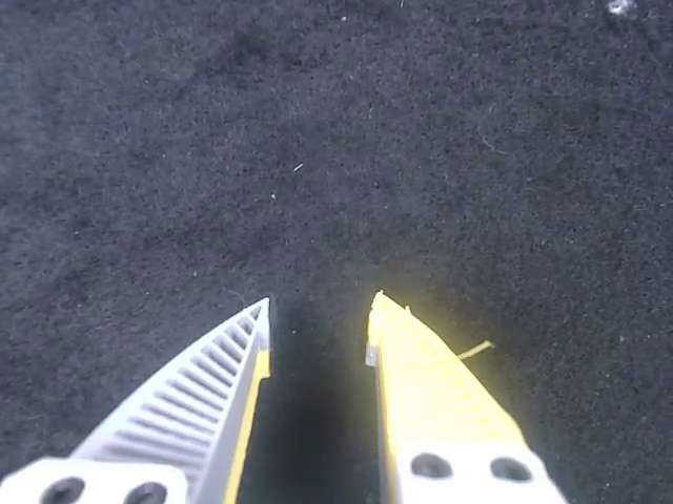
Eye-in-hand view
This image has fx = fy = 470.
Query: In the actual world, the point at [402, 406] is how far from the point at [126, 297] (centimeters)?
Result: 9.3
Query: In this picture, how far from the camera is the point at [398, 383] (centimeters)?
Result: 9.7
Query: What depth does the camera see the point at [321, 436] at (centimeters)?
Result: 15.5
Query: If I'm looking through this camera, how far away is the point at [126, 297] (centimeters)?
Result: 14.3
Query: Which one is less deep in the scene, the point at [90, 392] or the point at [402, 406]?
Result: point at [402, 406]
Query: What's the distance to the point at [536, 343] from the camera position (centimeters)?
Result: 16.9
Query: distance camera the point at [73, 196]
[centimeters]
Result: 13.9
